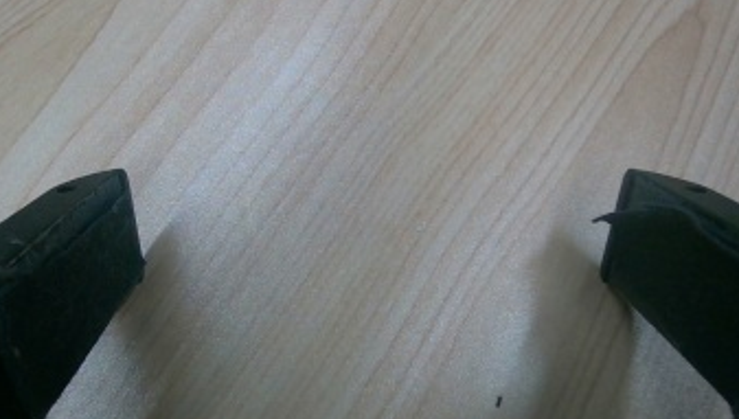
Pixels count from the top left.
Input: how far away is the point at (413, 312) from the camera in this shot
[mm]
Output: Around 94 mm
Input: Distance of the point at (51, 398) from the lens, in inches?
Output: Around 2.3 in
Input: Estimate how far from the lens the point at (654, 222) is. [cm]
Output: Around 7.7 cm
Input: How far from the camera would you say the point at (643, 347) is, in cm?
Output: Around 9.4 cm
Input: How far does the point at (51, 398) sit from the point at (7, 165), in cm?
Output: Around 6.5 cm
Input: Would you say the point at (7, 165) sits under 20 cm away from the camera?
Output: Yes
